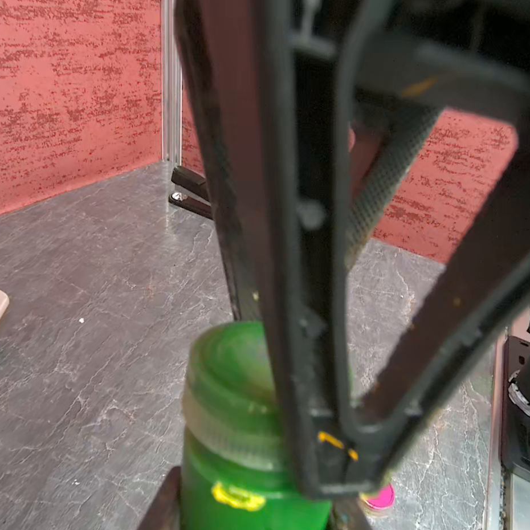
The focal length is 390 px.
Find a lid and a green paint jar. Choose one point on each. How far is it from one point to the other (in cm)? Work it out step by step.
Lid: pixel (231, 408), depth ~ 6.4 cm
Green paint jar: pixel (253, 527), depth ~ 6.6 cm
Offset across the image ~ 2.0 cm
Depth offset = 6.6 - 6.4 = 0.2 cm
Total distance = sqrt(offset across the image**2 + depth offset**2) = sqrt(2.0**2 + 0.2**2) = 2.0 cm
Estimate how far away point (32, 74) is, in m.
0.602
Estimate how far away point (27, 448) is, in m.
0.315
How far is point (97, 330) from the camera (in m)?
0.431
